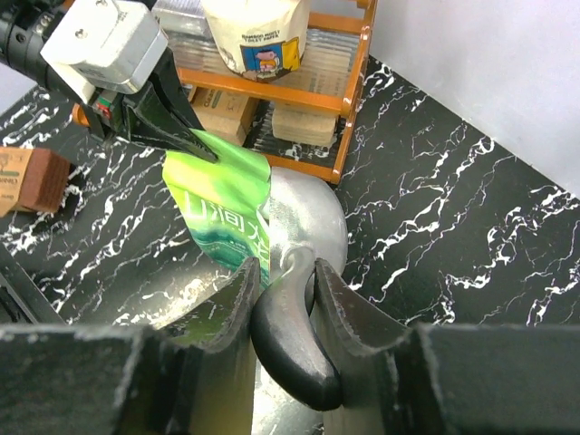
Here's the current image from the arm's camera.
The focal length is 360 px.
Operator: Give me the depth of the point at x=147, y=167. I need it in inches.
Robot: 24.9 inches
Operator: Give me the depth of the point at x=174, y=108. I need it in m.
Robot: 0.279 metres
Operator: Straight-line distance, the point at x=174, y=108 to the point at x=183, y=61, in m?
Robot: 0.268 metres
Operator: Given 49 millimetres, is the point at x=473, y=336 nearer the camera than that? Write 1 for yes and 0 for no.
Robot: 1
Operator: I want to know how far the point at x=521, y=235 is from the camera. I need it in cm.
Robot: 54.4 centimetres
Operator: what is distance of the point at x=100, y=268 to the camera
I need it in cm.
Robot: 58.9 centimetres
